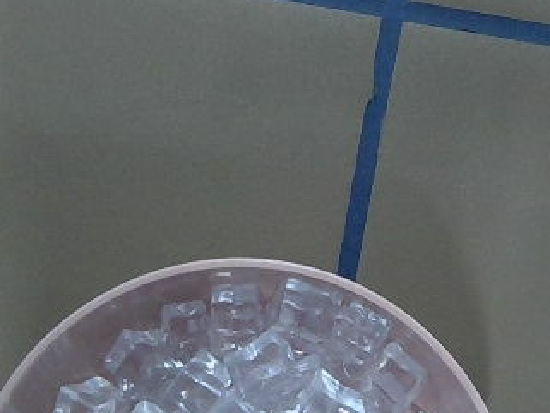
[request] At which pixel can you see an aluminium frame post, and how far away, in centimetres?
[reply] not in view
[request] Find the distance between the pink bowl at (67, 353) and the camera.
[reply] approx. 31.3 centimetres
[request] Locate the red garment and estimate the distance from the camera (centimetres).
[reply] no red garment visible
